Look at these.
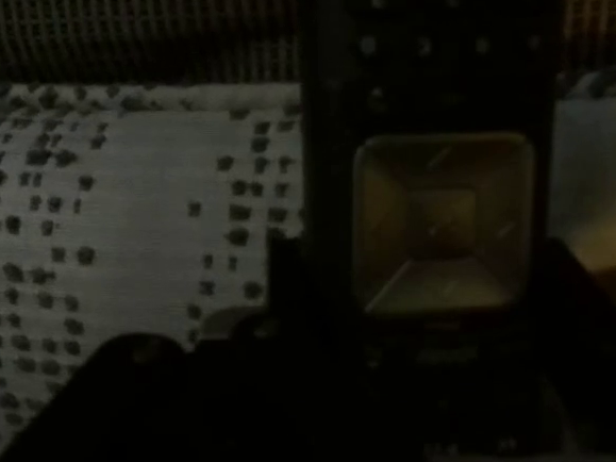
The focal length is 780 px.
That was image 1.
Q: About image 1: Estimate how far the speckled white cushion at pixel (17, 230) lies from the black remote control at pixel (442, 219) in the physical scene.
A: That's roughly 12.2cm.
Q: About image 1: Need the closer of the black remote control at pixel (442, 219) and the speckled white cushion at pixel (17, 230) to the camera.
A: The black remote control is in front.
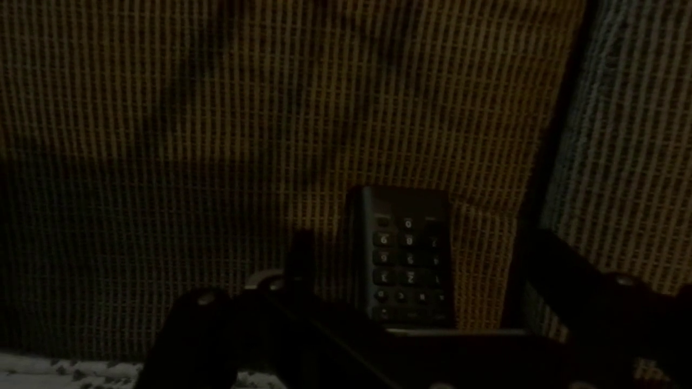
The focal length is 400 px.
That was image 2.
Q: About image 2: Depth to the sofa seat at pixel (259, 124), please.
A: Approximately 21.1cm.
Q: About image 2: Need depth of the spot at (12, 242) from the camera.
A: I'd estimate 23.0cm.
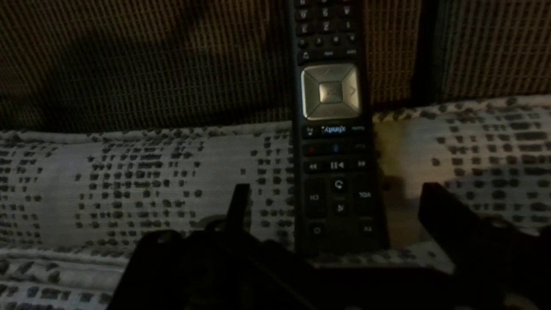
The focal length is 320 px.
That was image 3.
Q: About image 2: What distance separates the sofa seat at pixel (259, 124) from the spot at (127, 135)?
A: 7.2cm or so.
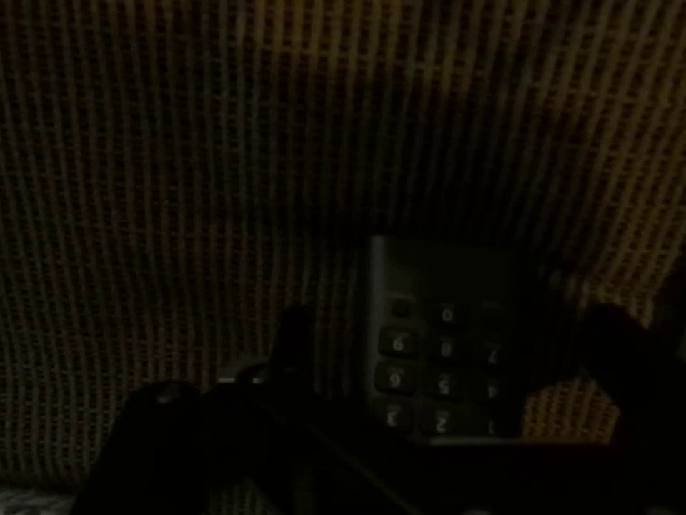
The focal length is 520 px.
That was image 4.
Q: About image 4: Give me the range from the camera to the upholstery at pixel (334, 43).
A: The camera is 13.8cm from the upholstery at pixel (334, 43).
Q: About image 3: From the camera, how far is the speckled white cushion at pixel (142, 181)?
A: Depth: 21.1cm.
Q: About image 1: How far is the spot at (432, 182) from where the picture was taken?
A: It's 13.9cm away.
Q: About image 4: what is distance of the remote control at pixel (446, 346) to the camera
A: 14.2cm.
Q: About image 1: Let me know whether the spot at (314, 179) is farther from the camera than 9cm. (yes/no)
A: Yes
